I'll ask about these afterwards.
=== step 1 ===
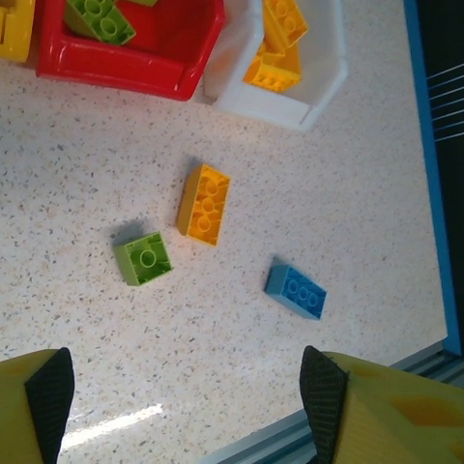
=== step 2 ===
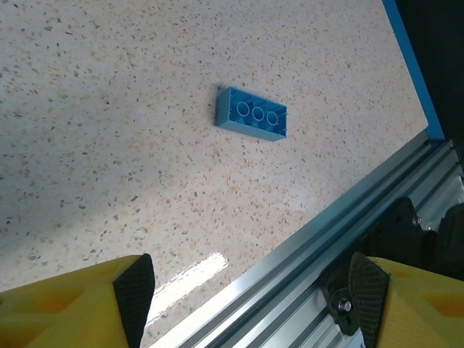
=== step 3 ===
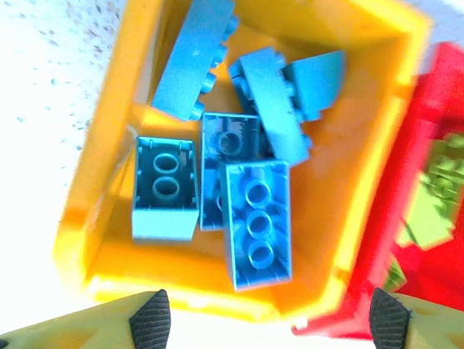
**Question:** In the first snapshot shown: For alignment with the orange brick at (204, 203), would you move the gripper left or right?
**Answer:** right

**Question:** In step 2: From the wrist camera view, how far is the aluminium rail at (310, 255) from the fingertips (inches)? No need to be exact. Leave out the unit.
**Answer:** 9

